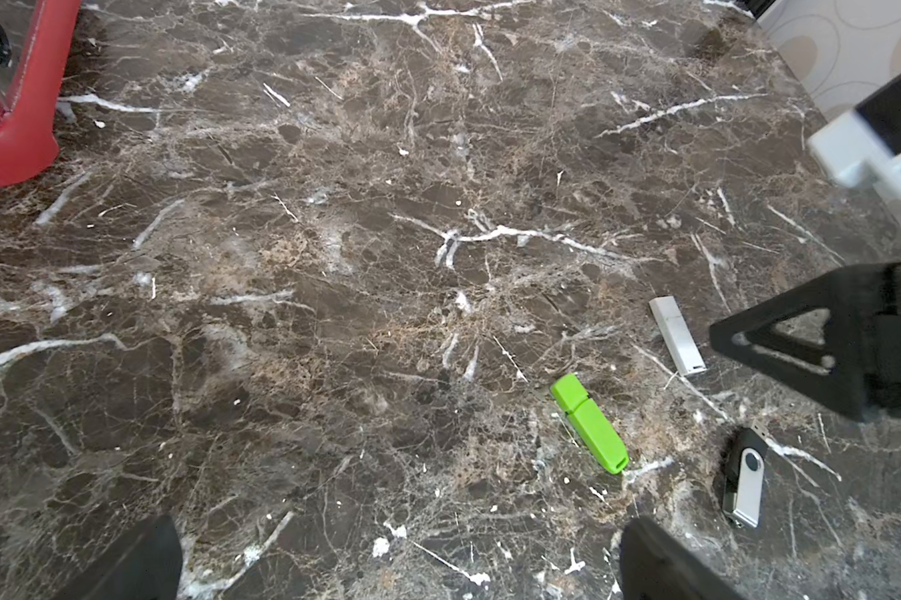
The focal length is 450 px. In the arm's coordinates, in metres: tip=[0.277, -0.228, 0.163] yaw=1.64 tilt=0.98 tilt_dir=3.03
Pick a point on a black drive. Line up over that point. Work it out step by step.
Black drive: pixel (744, 478)
Spot straight below the gripper: (317, 540)
Gap right in the image ≈ 0.272 m
Gap up in the image ≈ 0.034 m
Image right, in the arm's axes = (cos(yaw), sin(yaw)) = (cos(1.64), sin(1.64)) = (-0.069, 0.998)
Image up, in the arm's axes = (-sin(yaw), cos(yaw)) = (-0.998, -0.069)
Move = gap right × image right + gap up × image up = 0.272 × (-0.069, 0.998) + 0.034 × (-0.998, -0.069) = (-0.053, 0.269) m
Goal = tip + move = (0.277, -0.228) + (-0.053, 0.269) = (0.224, 0.041) m
Distance to move = √((-0.053)² + 0.269²) = 0.274 m
Already lined up (within 0.02 m)? 0.274 ≥ 0.02, so no
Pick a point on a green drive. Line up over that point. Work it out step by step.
Green drive: pixel (589, 422)
Spot straight below the gripper: (317, 540)
Gap right in the image ≈ 0.164 m
Gap up in the image ≈ 0.062 m
Image right, in the arm's axes = (cos(yaw), sin(yaw)) = (cos(1.64), sin(1.64)) = (-0.069, 0.998)
Image up, in the arm's axes = (-sin(yaw), cos(yaw)) = (-0.998, -0.069)
Move = gap right × image right + gap up × image up = 0.164 × (-0.069, 0.998) + 0.062 × (-0.998, -0.069) = (-0.073, 0.159) m
Goal = tip + move = (0.277, -0.228) + (-0.073, 0.159) = (0.204, -0.069) m
Distance to move = √((-0.073)² + 0.159²) = 0.175 m
Already lined up (within 0.02 m)? 0.175 ≥ 0.02, so no
